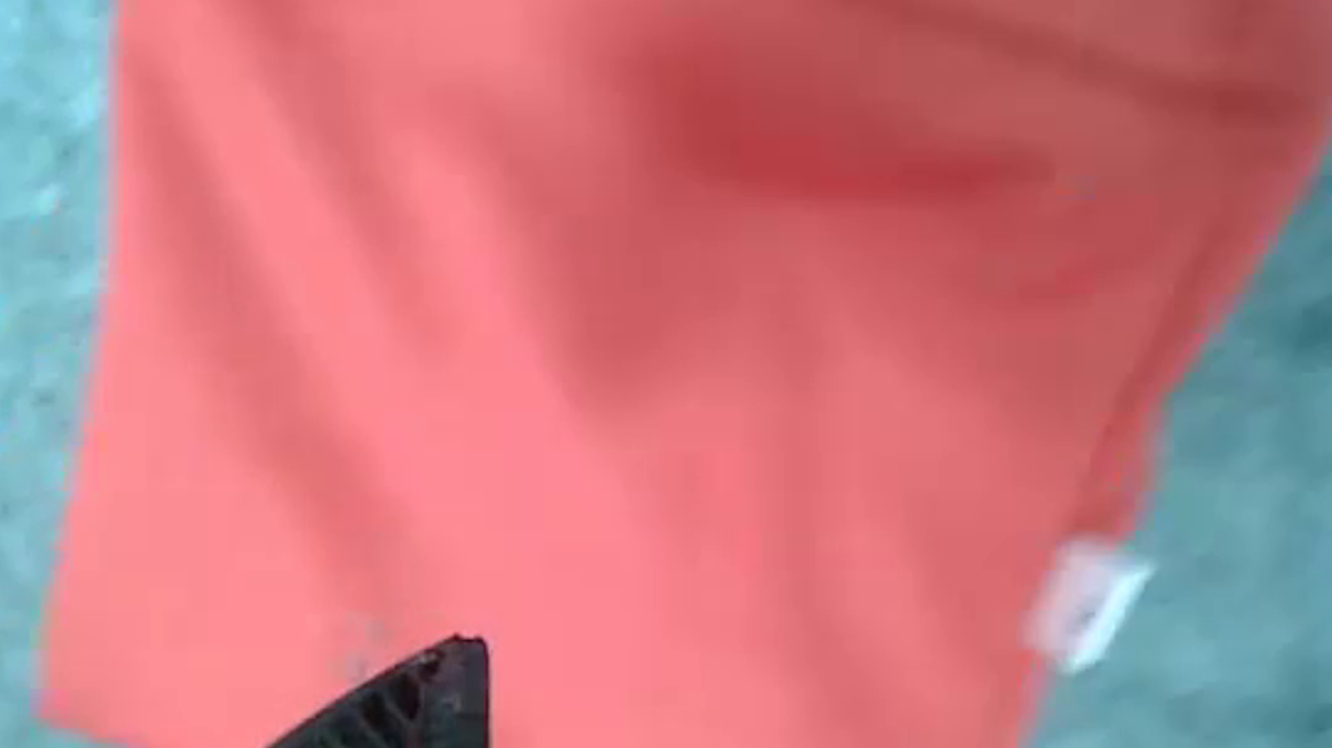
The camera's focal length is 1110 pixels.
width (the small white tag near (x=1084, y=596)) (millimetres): 14
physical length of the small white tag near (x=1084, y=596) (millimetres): 22
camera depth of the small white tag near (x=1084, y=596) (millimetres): 184
